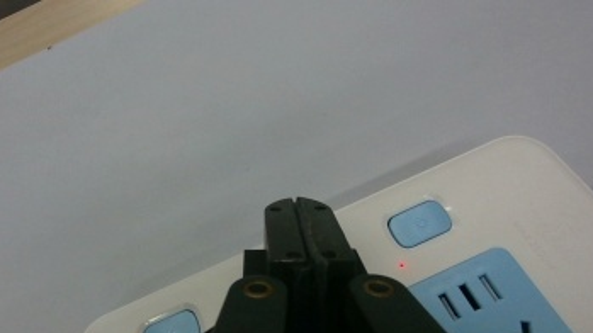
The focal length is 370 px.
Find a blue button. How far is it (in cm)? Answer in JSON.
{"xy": [422, 223], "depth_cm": 11.4}
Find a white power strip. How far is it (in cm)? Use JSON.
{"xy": [520, 208], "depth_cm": 11.2}
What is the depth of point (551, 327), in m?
0.10
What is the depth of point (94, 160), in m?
0.19
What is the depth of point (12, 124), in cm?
20.8
